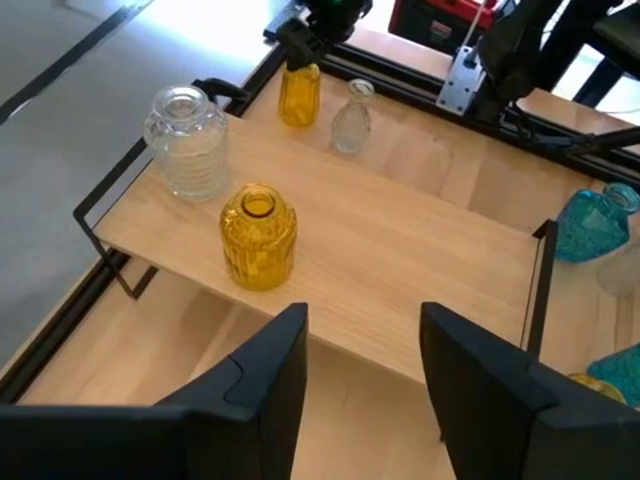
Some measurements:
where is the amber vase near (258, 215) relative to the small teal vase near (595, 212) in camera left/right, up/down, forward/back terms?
39.6cm left, then 1.9cm down, then 22.4cm back

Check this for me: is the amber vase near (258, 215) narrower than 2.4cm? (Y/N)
N

